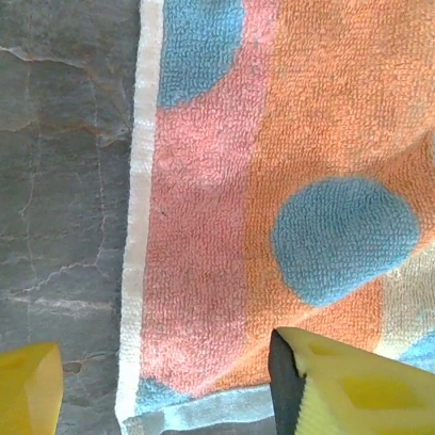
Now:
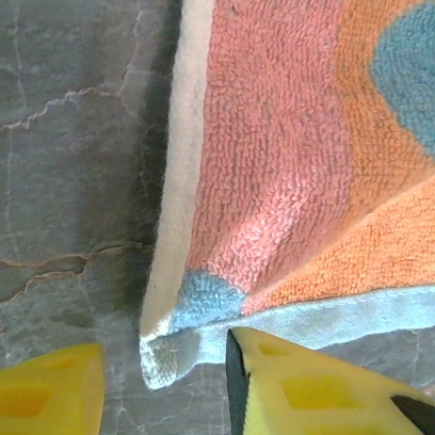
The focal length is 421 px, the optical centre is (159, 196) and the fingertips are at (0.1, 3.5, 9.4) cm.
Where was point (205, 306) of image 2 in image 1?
[155, 402]
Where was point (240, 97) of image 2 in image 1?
[167, 272]
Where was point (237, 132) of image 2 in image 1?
[164, 297]
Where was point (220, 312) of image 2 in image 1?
[173, 400]
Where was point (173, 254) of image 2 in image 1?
[131, 368]
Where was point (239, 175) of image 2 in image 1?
[166, 324]
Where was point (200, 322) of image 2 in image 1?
[157, 408]
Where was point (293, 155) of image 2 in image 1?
[204, 309]
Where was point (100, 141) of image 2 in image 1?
[85, 293]
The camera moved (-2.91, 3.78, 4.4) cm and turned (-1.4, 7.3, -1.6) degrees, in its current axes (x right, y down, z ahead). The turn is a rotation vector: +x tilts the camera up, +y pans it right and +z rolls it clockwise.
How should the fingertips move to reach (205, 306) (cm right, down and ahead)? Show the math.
Same point in image 1: (155, 402)
Lens distortion: small
Corrected for the turn = (155, 402) rotated by (1.4, -7.3, 1.6) degrees = (96, 390)
Disparity in x = 96 - 205 = -109 px
Pixels from centre = 96 - 159 = -63 px
Depth = (focal length * move right - pixels from centre * move ahead) / disparity = (421 * (-2.91) - (-63) * 4.4) / (-109) = (-1225.11 - (-277.2)) / (-109) = -947.91 / (-109) = 8.7 cm
Right of the camera = (x - centre x) * depth / focal length = (205 - 159) * 8.7 / 421 = 1.0 cm
Down from the camera = (y - centre y) * depth / focal length = (306 - 196) * 8.7 / 421 = 2.3 cm
Offset = (right, down, depth) - fingertips = (1.0, 2.3, 8.7) - (0.1, 3.5, 9.4) = (0.9, -1.2, -0.7) cm
Is that point where the fingertips would close? maybe
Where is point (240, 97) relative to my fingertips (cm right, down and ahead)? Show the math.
Same point in image 1: (167, 272)
Lens distortion: small
Corrected for the turn = (167, 272) rotated by (1.4, -7.3, 1.6) degrees = (111, 261)
Disparity in y = 261 - 97 = 164 px
Pixels from centre = 261 - 196 = 65 px
Depth = (focal length * move down - pixels from centre * move ahead) / disparity = (421 * 3.78 - 65 * 4.4) / 164 = (1591.38 - 286) / 164 = 1305.38 / 164 = 8.0 cm
Right of the camera = (x - centre x) * depth / focal length = (240 - 159) * 8.0 / 421 = 1.5 cm
Down from the camera = (y - centre y) * depth / focal length = (97 - 196) * 8.0 / 421 = -1.9 cm
Offset = (right, down, depth) - fingertips = (1.5, -1.9, 8.0) - (0.1, 3.5, 9.4) = (1.4, -5.4, -1.4) cm
Is that point where the fingertips would close? no
